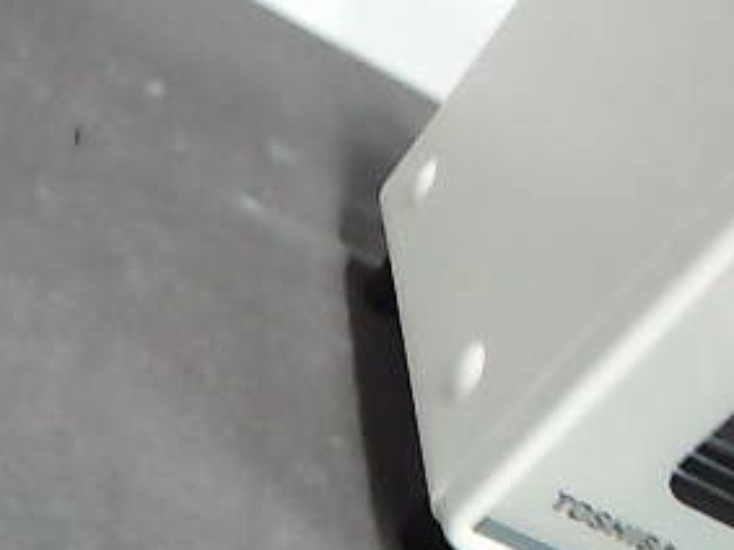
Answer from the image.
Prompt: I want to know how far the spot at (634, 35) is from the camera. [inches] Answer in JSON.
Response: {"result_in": 14.2}

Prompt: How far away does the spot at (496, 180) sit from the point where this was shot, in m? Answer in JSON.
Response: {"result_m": 0.401}

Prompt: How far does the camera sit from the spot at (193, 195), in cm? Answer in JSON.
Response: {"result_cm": 47.8}

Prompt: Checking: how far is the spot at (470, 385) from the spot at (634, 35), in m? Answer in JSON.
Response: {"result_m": 0.111}

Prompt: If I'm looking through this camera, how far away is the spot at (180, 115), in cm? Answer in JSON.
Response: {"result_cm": 53.3}

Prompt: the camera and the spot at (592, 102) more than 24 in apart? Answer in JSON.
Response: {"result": false}

